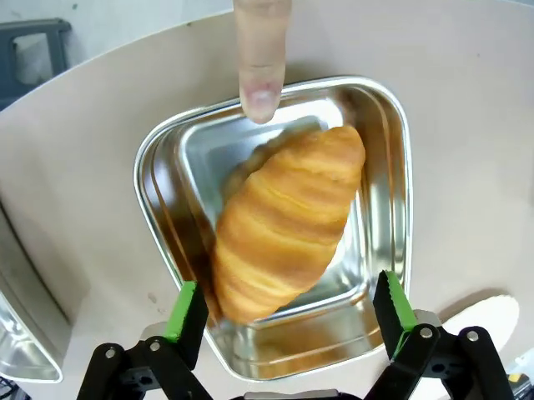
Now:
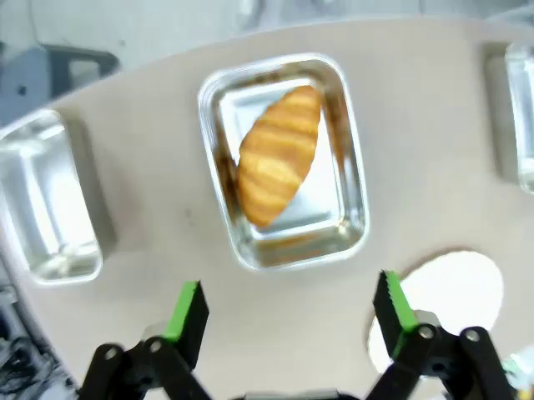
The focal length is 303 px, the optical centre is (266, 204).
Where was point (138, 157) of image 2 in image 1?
[68, 231]
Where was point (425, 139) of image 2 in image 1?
[477, 179]
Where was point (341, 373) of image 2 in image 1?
out of view
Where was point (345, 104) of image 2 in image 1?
[405, 173]
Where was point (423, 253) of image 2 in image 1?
[448, 304]
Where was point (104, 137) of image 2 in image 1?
[19, 203]
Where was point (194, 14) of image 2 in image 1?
out of view
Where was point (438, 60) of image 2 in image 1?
[506, 68]
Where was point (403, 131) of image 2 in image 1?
[454, 171]
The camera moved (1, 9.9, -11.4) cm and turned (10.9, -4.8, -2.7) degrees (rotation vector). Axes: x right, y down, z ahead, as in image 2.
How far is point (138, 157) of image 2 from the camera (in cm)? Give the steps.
Match in image 1: (68, 231)
Lens distortion: too large to triangulate
Depth ≈ 30.5 cm
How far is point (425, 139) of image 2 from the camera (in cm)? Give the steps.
Match in image 1: (477, 179)
Lens distortion: too large to triangulate
Depth ≈ 30.5 cm
